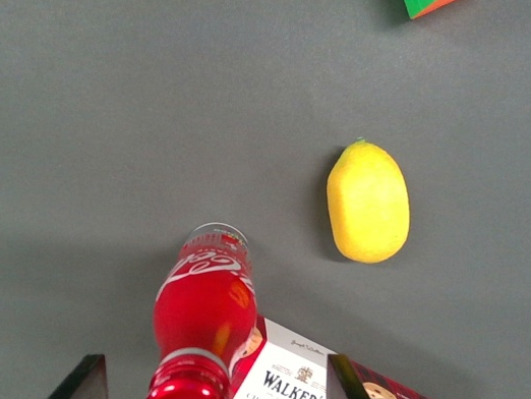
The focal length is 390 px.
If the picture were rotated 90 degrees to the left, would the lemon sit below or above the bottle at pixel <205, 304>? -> Above
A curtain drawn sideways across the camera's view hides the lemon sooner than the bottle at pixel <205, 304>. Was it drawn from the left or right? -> Right
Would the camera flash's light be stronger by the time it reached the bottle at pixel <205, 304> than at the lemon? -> Yes
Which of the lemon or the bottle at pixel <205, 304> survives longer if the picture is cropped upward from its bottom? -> The lemon
